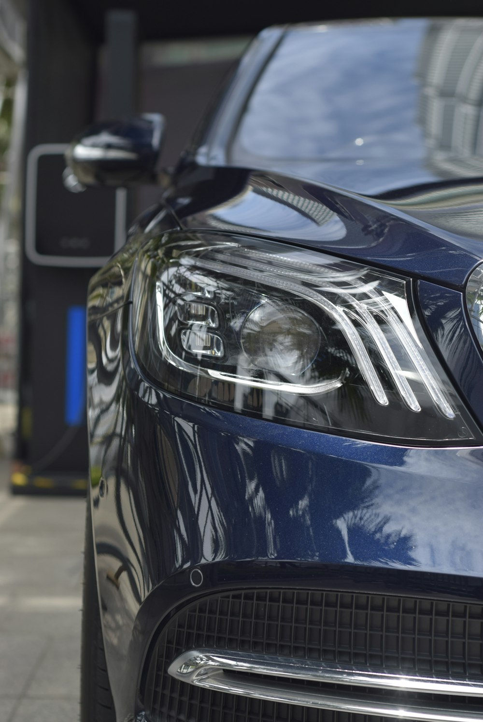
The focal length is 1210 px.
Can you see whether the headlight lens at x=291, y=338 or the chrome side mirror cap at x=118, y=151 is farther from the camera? The chrome side mirror cap lies farther out.
